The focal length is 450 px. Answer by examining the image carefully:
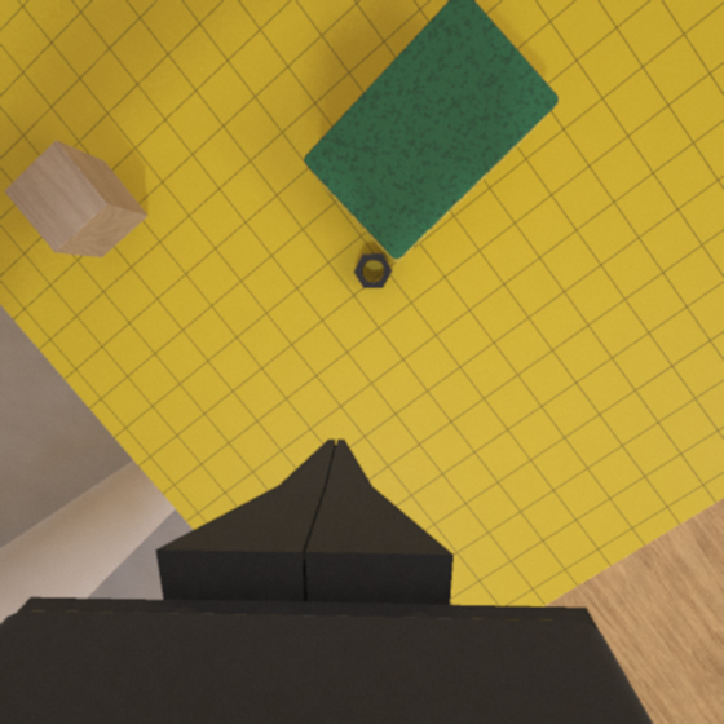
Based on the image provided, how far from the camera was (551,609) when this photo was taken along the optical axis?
0.070 m

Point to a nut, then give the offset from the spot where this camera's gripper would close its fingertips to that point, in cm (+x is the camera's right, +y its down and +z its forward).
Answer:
(363, 263), offset (0.9, -8.6, 11.6)

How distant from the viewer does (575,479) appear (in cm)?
27.7

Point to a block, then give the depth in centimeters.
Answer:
[75,202], 23.1 centimeters

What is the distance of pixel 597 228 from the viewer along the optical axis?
0.827ft

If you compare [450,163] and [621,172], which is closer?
[450,163]

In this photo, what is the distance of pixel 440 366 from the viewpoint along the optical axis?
27.1 centimetres

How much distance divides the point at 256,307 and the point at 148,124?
0.396 feet

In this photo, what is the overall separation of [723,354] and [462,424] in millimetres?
153

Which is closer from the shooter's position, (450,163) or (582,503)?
(450,163)

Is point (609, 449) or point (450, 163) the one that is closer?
point (450, 163)

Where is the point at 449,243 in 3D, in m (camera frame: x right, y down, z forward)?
(0.050, -0.068, 0.259)

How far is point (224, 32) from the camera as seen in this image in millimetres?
250

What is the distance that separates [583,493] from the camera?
27.8 cm

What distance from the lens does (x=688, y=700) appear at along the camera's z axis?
107.1cm

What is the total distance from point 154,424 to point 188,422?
23 mm

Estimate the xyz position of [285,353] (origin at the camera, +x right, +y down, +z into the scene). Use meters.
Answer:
(-0.047, -0.005, 0.277)

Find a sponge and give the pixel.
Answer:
(431, 127)

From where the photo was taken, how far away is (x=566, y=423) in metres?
0.271

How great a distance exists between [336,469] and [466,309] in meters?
0.177
